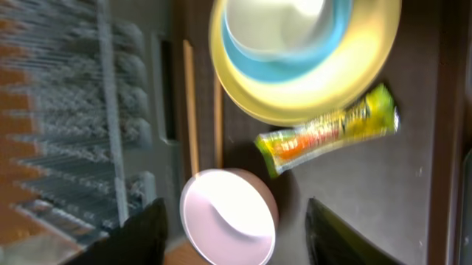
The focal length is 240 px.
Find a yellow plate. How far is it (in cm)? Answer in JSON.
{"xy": [282, 103], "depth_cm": 25.3}
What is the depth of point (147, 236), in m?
0.073
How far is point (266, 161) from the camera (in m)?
0.280
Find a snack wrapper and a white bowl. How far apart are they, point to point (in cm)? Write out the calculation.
Snack wrapper: pixel (367, 121), depth ≈ 21.3 cm
White bowl: pixel (228, 206), depth ≈ 31.2 cm
Offset across the image ≈ 16.5 cm
Depth offset = 31.2 - 21.3 = 9.9 cm
Total distance = √(offset across the image² + depth offset²) = √(16.5² + 9.9²) = 19.2 cm
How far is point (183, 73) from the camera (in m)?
0.325
